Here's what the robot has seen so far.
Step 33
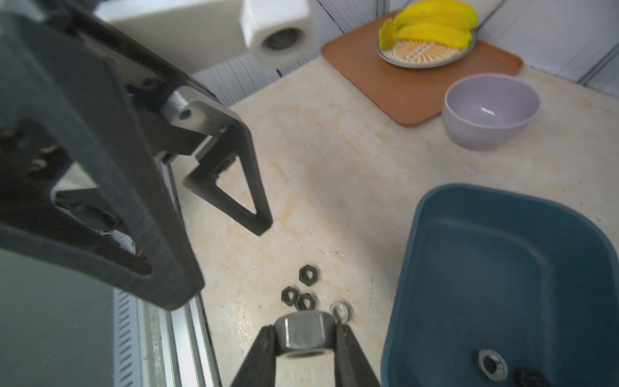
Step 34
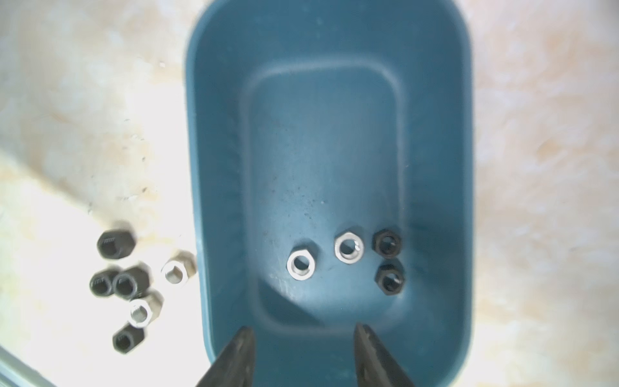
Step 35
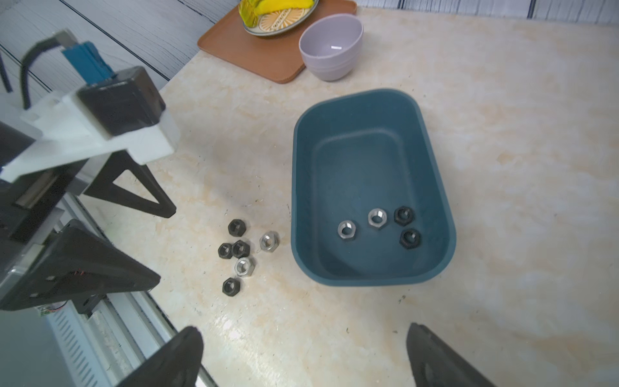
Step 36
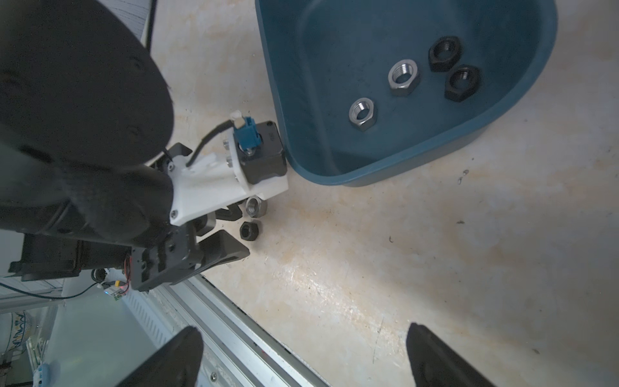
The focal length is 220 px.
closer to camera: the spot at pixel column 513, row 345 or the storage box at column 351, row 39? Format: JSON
{"answer": "spot at pixel column 513, row 345"}
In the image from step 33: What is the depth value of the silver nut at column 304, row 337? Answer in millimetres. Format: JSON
{"answer_mm": 80}
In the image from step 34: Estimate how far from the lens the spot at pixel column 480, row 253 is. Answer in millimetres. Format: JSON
{"answer_mm": 187}
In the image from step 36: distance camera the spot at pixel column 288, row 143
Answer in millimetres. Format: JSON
{"answer_mm": 170}
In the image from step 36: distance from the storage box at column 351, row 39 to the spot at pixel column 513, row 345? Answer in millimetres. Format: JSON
{"answer_mm": 274}
